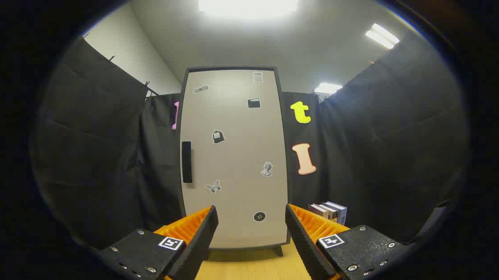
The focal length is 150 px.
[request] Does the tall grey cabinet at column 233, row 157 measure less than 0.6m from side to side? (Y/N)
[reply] Y
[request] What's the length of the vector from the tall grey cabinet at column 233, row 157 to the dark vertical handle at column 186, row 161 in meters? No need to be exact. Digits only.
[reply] 0.15
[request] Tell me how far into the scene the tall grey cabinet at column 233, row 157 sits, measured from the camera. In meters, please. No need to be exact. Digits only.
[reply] 0.45
